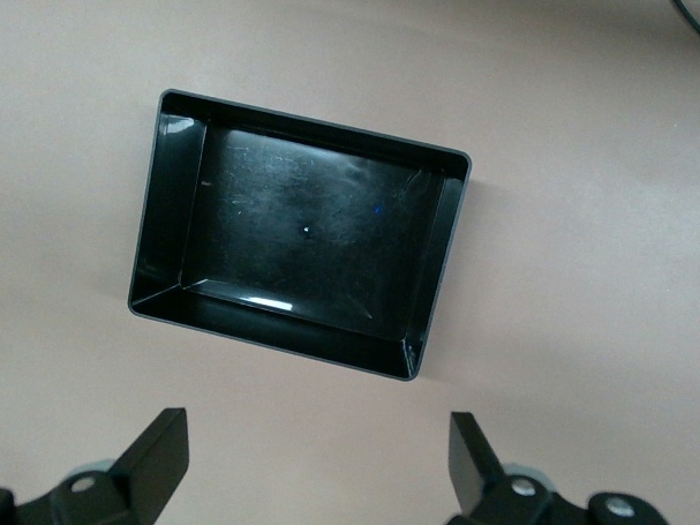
Query: What's the distance from my viewpoint to the black box at (165, 212)?
Result: 501 mm
Query: Point (278, 444) — depth?
Result: 592 mm
